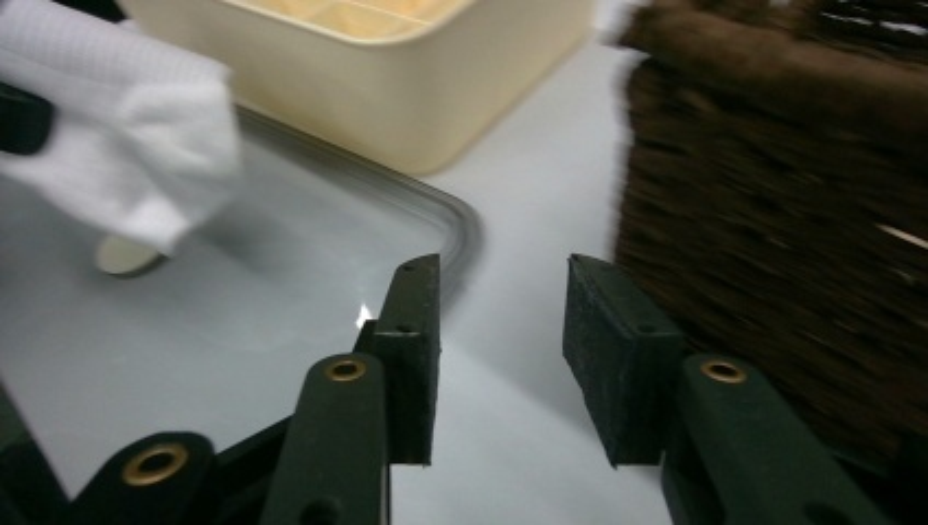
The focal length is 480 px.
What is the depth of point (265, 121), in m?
0.29
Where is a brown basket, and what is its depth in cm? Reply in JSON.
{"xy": [771, 246], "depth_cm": 10.1}
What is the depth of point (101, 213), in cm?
17.5
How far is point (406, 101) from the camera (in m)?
0.21
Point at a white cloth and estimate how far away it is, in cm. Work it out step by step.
Pixel: (136, 165)
Edge pixels: (75, 218), (141, 35)
Size in pixels = √((141 - 75)² + (218 - 35)²) = 195 px
Physical size ≈ 7.1 cm
Distance = focal length × physical size / size in pixels = 480 × 7.1 / 195 = 17.5 cm
